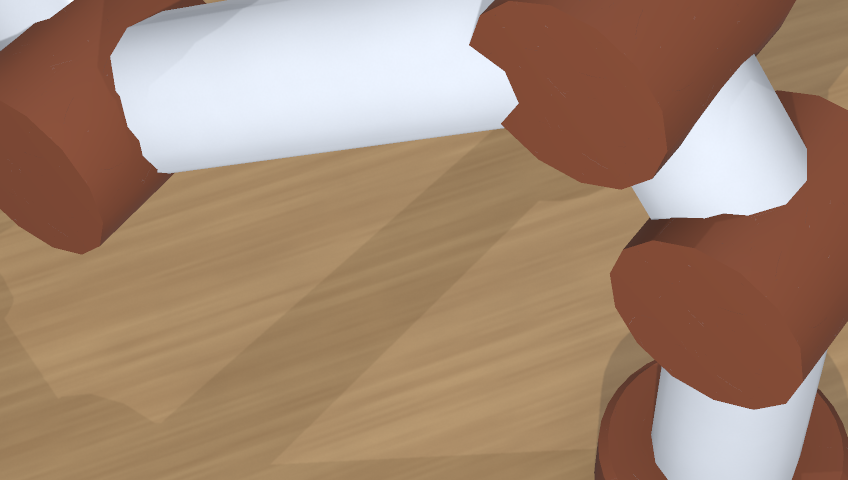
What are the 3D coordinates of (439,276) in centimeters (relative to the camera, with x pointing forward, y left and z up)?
(104.3, -0.7, -1.7)

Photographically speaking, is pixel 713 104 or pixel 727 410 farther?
pixel 727 410

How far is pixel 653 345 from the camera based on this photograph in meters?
0.841

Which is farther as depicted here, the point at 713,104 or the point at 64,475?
the point at 64,475

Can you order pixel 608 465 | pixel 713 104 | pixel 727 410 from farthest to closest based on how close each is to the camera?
pixel 608 465 → pixel 727 410 → pixel 713 104

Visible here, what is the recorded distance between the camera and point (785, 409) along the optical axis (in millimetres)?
870

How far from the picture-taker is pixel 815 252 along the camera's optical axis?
2.596ft

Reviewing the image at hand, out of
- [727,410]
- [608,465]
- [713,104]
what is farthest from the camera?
[608,465]

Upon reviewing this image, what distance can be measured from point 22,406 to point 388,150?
0.741 ft

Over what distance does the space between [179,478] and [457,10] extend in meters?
0.292

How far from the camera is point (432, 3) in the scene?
0.792 meters

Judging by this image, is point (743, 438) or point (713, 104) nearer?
point (713, 104)

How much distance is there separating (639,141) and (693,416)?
0.543 feet

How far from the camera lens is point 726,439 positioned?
2.899 ft

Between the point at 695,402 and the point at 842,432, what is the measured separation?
0.346 ft

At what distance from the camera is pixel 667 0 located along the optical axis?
749 mm

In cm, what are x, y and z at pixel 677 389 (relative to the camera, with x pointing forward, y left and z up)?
(88.3, -10.3, -6.1)

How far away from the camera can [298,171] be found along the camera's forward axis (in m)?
1.083

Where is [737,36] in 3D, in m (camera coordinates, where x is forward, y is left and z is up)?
(0.770, -0.111, 0.072)

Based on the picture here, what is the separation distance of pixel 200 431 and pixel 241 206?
0.131 m

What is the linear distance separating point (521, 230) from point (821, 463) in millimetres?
201

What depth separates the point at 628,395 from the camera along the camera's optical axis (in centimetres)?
95.9

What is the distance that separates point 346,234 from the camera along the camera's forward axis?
1.058 m
